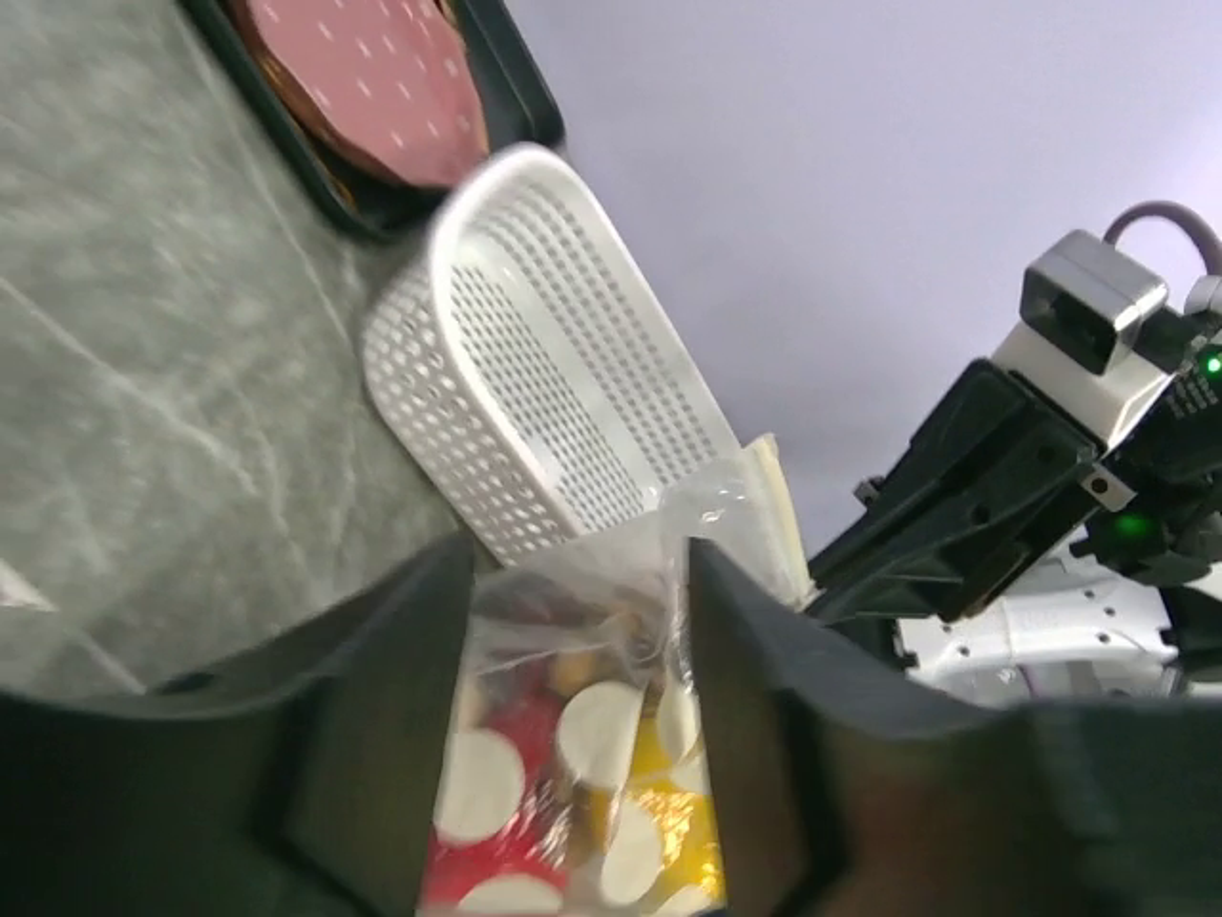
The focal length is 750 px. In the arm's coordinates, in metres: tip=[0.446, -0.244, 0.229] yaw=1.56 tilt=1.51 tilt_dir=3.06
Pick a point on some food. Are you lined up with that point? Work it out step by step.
Food: at (371, 71)
Where the gripper would land, going straight down: (88, 712)
Offset right in the picture ≈ 0.006 m
Offset up in the picture ≈ 0.400 m
Picture right, in the arm's axes = (cos(yaw), sin(yaw)) = (cos(1.56), sin(1.56)) = (0.011, 1.000)
Picture up, in the arm's axes = (-sin(yaw), cos(yaw)) = (-1.000, 0.011)
Move = offset right × picture right + offset up × picture up = 0.006 × (0.011, 1.000) + 0.400 × (-1.000, 0.011) = (-0.400, 0.010) m
Goal = tip + move = (0.446, -0.244) + (-0.400, 0.010) = (0.046, -0.234) m
Length of the move = √((-0.400)² + 0.010²) = 0.400 m
Lined up (within 0.02 m)? 0.400 ≥ 0.02, so no
